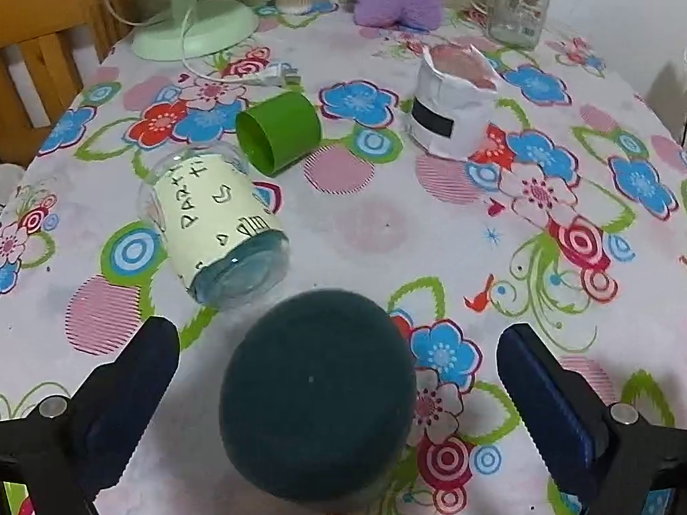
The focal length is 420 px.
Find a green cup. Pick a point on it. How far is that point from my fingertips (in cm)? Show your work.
Where the fingertips would meet: pixel (334, 313), depth ~ 13.1 cm
Green cup: pixel (277, 129), depth ~ 28.4 cm
Forward = object depth - fingertip depth = 28.4 - 13.1 = 15.3 cm
Right of the fingertips ~ -4.1 cm
Down from the fingertips ~ -8.8 cm
Total distance = sqrt(forward**2 + right**2 + down**2) = sqrt(15.3**2 + (-4.1)**2 + (-8.8)**2) = 18.1 cm
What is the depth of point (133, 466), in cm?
16.5
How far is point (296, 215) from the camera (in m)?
0.285
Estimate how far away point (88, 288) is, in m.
0.239
